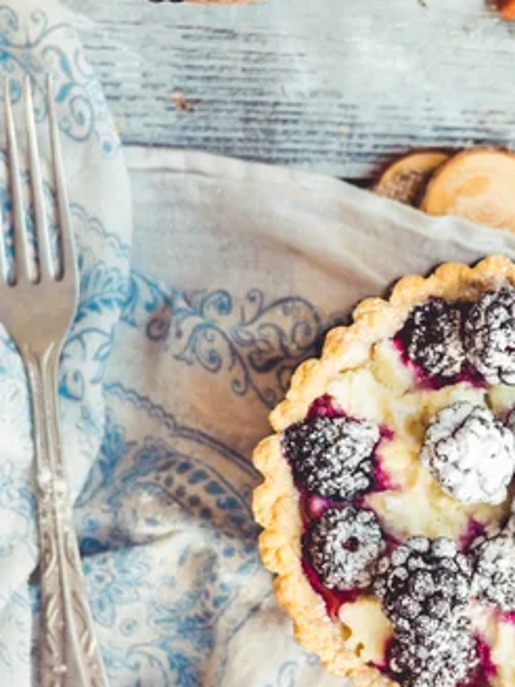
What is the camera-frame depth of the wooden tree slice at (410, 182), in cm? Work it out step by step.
Edge pixels: (431, 149), (398, 202)
Actual size parallel to the image plane ≈ 1.8 cm
Size in pixels = √((431 − 398)² + (202 − 149)²) = 62 px
Focal length ≈ 2460 px
Depth = focal length × actual size ÷ size in pixels = 2460 × 1.8 ÷ 62 = 71.4 cm
